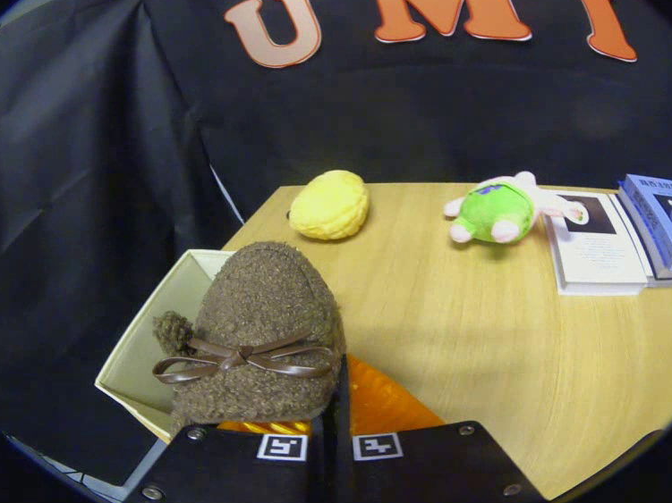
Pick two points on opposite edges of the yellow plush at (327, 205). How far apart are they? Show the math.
Real span: about 15.2 cm
Edge pixels: (291, 205), (369, 205)
Span in pixels = 369 - 291 = 78 px
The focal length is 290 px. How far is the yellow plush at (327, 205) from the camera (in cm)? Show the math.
Depth = focal length * real span / span in pixels = 290 * 15.2 / 78 = 56.5 cm
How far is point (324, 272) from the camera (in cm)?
53.5
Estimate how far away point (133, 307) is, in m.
0.813
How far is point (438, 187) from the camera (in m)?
0.658
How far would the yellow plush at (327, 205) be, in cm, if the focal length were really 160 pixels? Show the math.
Depth = focal length * real span / span in pixels = 160 * 15.2 / 78 = 31.2 cm
